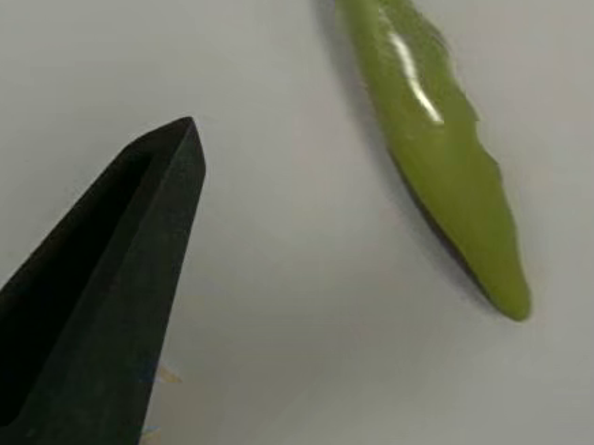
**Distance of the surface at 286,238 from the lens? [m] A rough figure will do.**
0.30

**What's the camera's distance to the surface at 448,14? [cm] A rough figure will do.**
28

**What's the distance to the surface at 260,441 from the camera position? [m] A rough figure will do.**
0.31

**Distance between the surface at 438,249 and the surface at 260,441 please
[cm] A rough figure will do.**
9

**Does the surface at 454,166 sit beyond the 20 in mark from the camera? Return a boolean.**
false

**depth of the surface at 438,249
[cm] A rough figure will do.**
29

